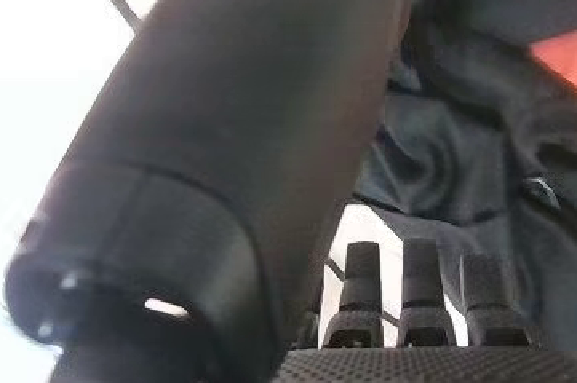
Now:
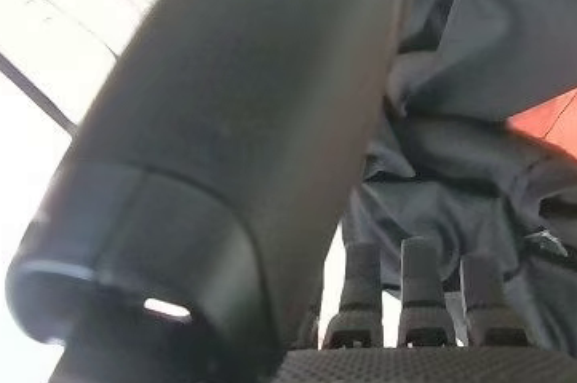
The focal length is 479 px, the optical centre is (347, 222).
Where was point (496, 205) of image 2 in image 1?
[497, 139]
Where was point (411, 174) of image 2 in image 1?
[418, 89]
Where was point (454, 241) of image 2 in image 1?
[447, 169]
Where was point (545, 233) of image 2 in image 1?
[540, 180]
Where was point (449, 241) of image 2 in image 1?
[442, 168]
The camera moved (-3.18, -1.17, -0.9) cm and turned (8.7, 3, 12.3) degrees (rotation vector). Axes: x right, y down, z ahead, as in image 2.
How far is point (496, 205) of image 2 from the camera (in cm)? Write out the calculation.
Match in image 1: (497, 139)
Lens distortion: small
With the camera's turn undone = (497, 139) rotated by (-8.7, -3, -12.3) degrees = (455, 186)
Parallax in x = 455 - 496 = -41 px
Pixels from centre = 455 - 347 = 108 px
Depth = (focal length * move right - pixels from centre * move ahead) / parallax = (479 * (-3.18) - 108 * (-0.9)) / (-41) = (-1523.22 - (-97.2)) / (-41) = -1426.02 / (-41) = 34.8 cm
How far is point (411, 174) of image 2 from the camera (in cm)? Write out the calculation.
Match in image 1: (418, 89)
Lens distortion: small
With the camera's turn undone = (418, 89) rotated by (-8.7, -3, -12.3) degrees = (370, 156)
Parallax in x = 370 - 411 = -41 px
Pixels from centre = 370 - 347 = 23 px
Depth = (focal length * move right - pixels from centre * move ahead) / parallax = (479 * (-3.18) - 23 * (-0.9)) / (-41) = (-1523.22 - (-20.7)) / (-41) = -1502.52 / (-41) = 36.6 cm
